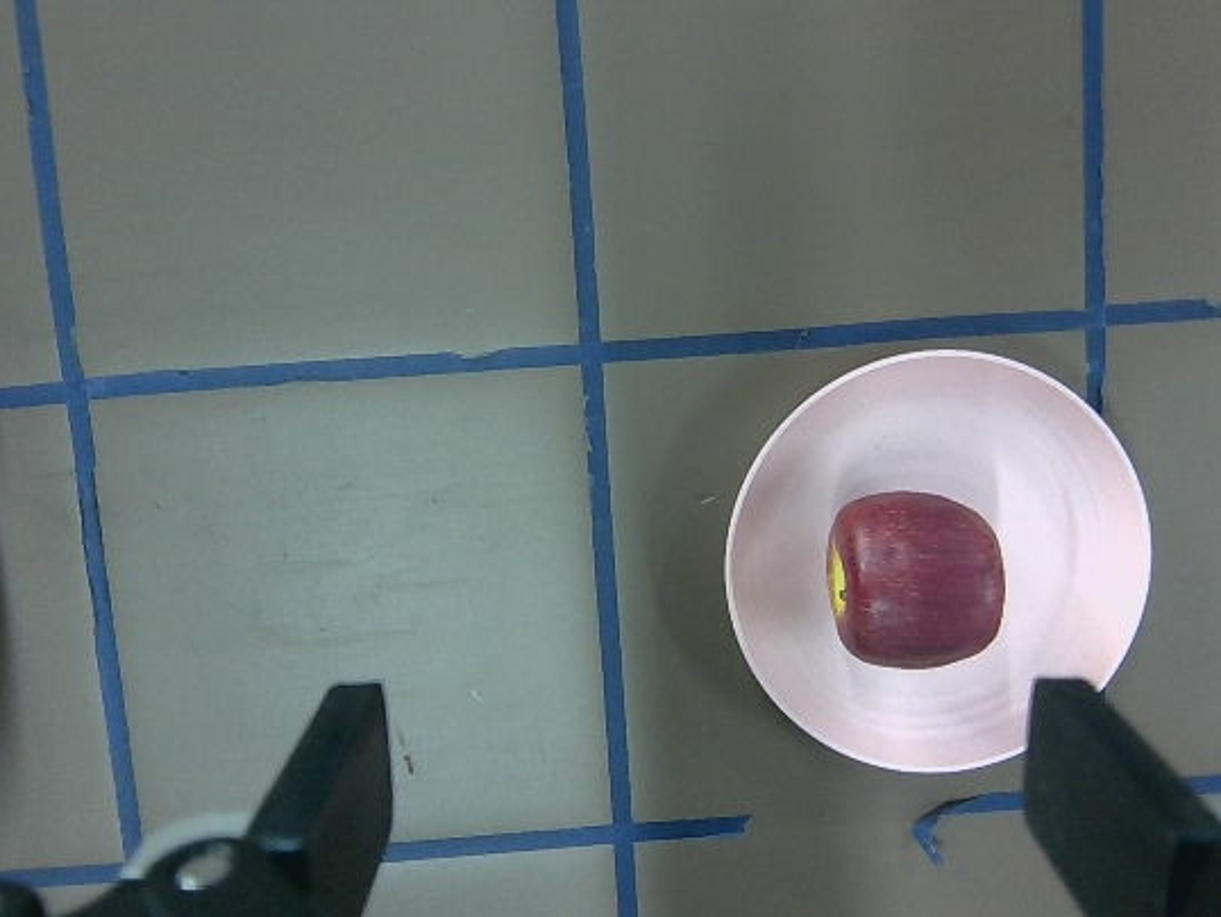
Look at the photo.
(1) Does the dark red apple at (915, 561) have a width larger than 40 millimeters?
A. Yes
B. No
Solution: A
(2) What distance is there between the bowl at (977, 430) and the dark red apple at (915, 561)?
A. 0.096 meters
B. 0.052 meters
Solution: A
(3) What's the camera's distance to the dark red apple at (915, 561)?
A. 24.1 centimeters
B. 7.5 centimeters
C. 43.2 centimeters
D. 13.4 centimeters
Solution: C
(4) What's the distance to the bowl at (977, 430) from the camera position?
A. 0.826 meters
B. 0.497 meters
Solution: B
